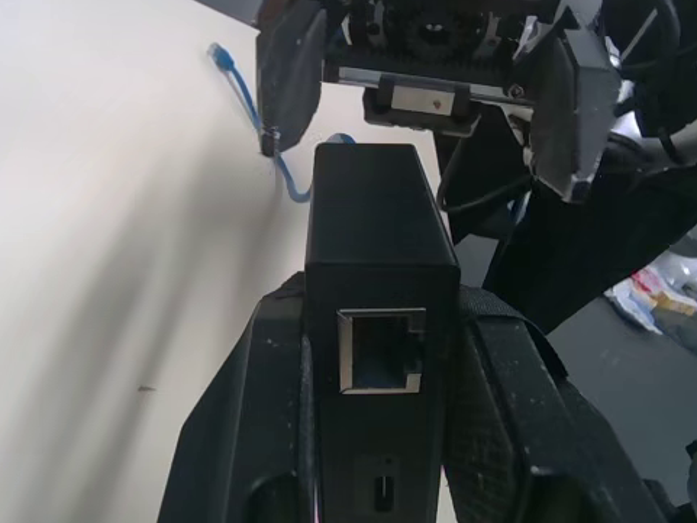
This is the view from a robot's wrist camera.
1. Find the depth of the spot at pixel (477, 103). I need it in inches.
Roughly 6.7 in.
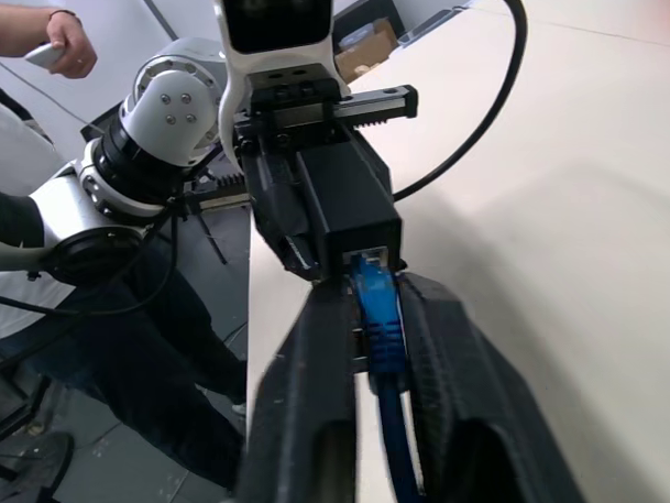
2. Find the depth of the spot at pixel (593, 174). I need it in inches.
Roughly 10.8 in.
